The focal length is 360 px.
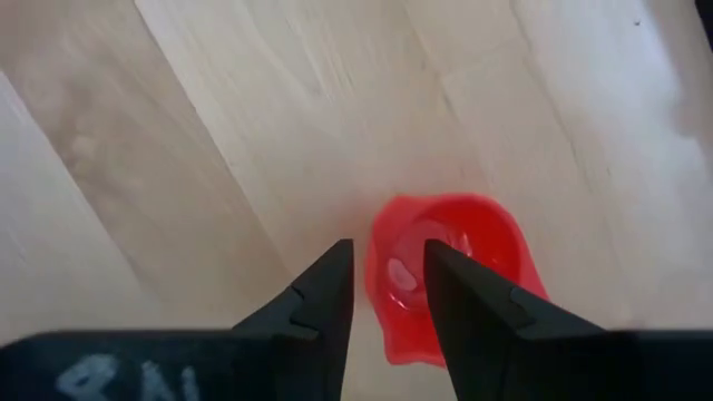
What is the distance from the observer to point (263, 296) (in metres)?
0.14

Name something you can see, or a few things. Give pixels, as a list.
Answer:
- red measuring cup (403,323)

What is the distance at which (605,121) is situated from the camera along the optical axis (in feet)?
0.57

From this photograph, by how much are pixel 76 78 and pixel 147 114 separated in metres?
0.03

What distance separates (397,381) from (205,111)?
133 mm

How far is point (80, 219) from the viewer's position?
123mm

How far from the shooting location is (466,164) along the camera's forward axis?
15.7 cm

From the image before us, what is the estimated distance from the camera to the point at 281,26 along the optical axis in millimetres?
136

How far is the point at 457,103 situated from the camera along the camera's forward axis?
6.08 inches

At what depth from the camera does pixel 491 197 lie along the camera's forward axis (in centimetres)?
16.0

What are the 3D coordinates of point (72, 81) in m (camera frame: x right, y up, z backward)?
(-0.096, 0.040, -0.121)

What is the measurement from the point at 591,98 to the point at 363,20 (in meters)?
0.12

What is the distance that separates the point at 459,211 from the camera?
139 mm

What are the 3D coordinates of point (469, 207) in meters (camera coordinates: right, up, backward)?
(0.044, -0.003, -0.139)

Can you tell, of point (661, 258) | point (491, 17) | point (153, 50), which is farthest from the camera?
point (661, 258)

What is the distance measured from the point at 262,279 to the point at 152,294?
0.04 meters

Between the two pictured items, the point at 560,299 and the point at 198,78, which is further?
the point at 560,299

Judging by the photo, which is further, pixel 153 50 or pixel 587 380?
pixel 153 50
